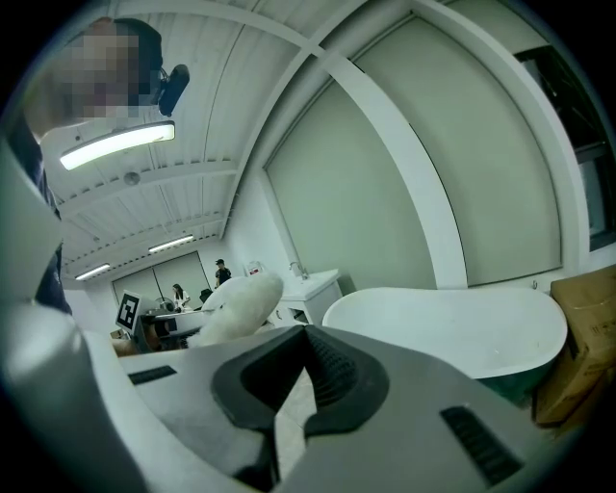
Calculate the distance from point [256, 122] to point [321, 263].
A. 1.16 meters B. 1.79 meters

B. 1.79 meters

Find the depth of point [256, 122].
A. 0.87 meters B. 1.26 meters

B. 1.26 meters

Point [233, 197]: how much farther than point [371, 175]?
A. 3.27 meters B. 2.31 meters C. 1.62 meters D. 4.64 meters

C. 1.62 meters

depth from camera for point [264, 224]
A. 0.79 meters B. 0.48 meters C. 1.29 meters D. 2.11 meters

D. 2.11 meters

Please report the distance between the lens and point [279, 231].
A. 0.95 meters B. 1.89 meters

B. 1.89 meters

How far off is point [321, 263] from whoever took this picture?
A. 3.24 meters B. 1.69 meters

B. 1.69 meters

Point [231, 254] is how far from the camera?
A. 9.37 meters B. 2.14 meters C. 4.47 meters

C. 4.47 meters

